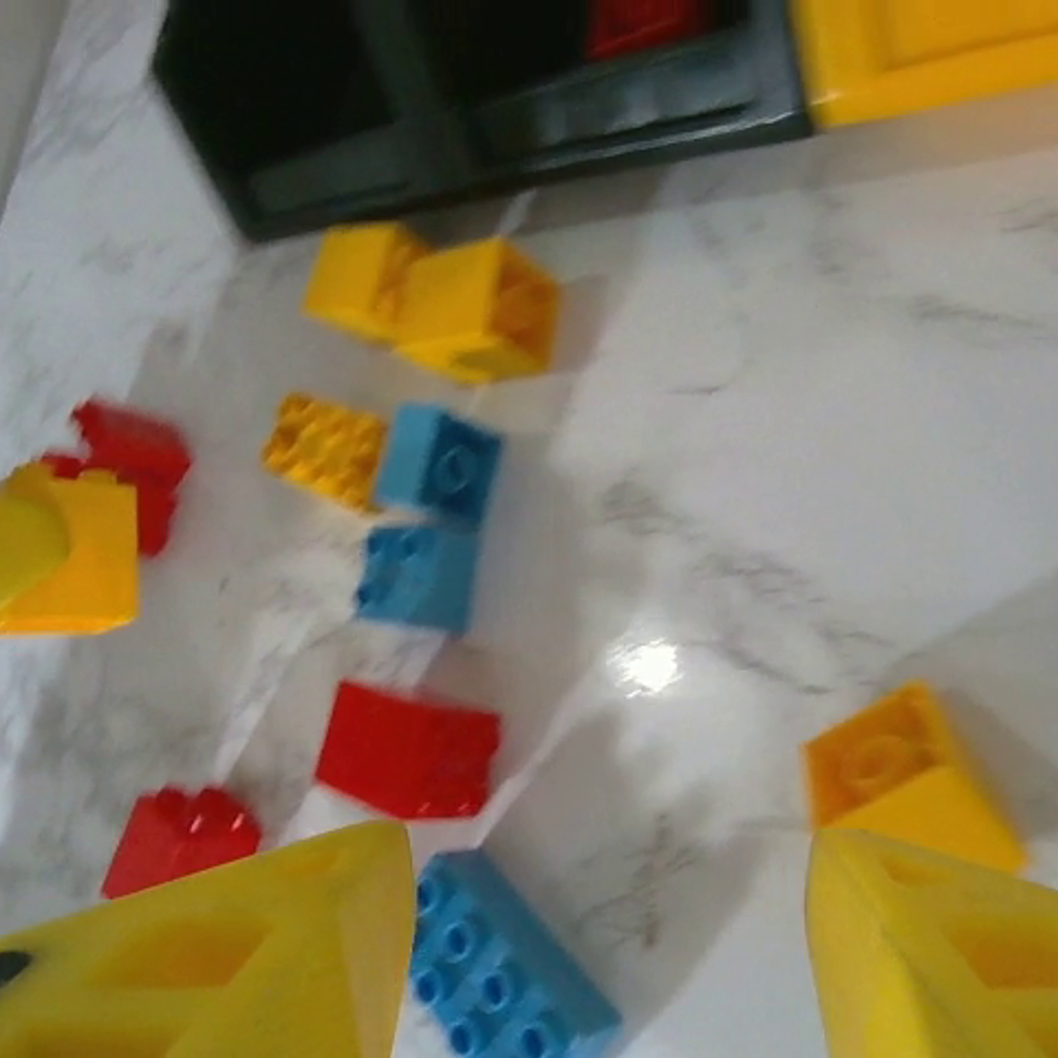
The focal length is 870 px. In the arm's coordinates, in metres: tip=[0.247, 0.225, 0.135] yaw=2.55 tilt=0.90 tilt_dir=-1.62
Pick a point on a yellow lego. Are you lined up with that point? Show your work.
Yellow lego: pixel (907, 776)
Where the gripper would land if lowered vertically: (914, 842)
Error right in the image ≈ 0.007 m
Error up in the image ≈ 0.012 m
Image right, in the arm's axes = (cos(yaw), sin(yaw)) = (cos(2.55), sin(2.55)) = (-0.830, 0.558)
Image up, in the arm's axes = (-sin(yaw), cos(yaw)) = (-0.558, -0.830)
Move = error right × image right + error up × image up = 0.007 × (-0.830, 0.558) + 0.012 × (-0.558, -0.830) = (-0.013, -0.006) m
Goal = tip + move = (0.247, 0.225) + (-0.013, -0.006) = (0.234, 0.219) m
Length of the move = √((-0.013)² + (-0.006)²) = 0.014 m
Lined up (within 0.02 m)? 0.014 < 0.02, so yes
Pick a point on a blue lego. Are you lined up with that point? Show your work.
Blue lego: pixel (497, 964)
Where the gripper would land if lowered vertically: (914, 842)
Error right in the image ≈ -0.101 m
Error up in the image ≈ -0.031 m
Image right, in the arm's axes = (cos(yaw), sin(yaw)) = (cos(2.55), sin(2.55)) = (-0.830, 0.558)
Image up, in the arm's axes = (-sin(yaw), cos(yaw)) = (-0.558, -0.830)
Move = error right × image right + error up × image up = -0.101 × (-0.830, 0.558) + (-0.031) × (-0.558, -0.830) = (0.101, -0.031) m
Goal = tip + move = (0.247, 0.225) + (0.101, -0.031) = (0.348, 0.194) m
Length of the move = √(0.101² + (-0.031)²) = 0.106 m
Lined up (within 0.02 m)? 0.106 ≥ 0.02, so no
